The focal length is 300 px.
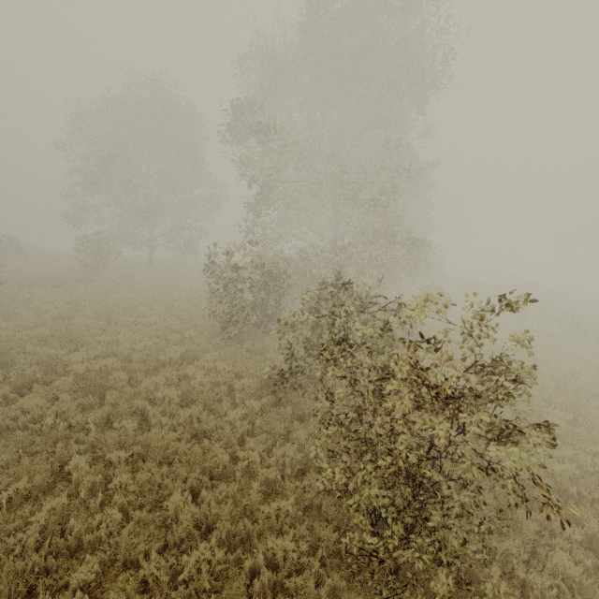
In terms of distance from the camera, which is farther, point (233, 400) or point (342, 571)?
point (233, 400)

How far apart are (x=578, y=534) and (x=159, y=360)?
10.8 meters

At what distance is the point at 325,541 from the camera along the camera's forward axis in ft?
15.1

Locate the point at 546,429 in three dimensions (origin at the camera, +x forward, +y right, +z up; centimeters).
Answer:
(290, 239, -126)

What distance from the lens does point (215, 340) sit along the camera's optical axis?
11.7 metres

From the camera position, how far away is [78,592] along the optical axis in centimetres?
363

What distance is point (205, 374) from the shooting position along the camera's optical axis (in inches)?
378

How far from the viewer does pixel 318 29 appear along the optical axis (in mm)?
14766

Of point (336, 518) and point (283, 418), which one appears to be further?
point (283, 418)

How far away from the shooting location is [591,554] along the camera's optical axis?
16.8 ft

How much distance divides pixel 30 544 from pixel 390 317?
11.4 meters

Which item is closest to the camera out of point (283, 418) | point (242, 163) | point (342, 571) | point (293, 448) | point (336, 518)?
point (342, 571)

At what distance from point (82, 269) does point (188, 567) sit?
26693mm

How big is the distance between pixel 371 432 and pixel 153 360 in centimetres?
811

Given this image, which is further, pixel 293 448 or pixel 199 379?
pixel 199 379

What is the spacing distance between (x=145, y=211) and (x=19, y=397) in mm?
19142

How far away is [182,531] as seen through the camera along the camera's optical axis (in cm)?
462

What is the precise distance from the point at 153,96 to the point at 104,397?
23.9 metres

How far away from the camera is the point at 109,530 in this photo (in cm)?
463

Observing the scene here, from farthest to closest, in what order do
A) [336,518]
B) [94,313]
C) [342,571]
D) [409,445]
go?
[94,313] → [336,518] → [342,571] → [409,445]

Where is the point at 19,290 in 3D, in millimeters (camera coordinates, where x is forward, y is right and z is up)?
(16609, -15545, 493)

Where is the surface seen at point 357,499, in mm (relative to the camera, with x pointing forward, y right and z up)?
(3957, 760, -2640)

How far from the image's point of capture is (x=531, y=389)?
9961mm
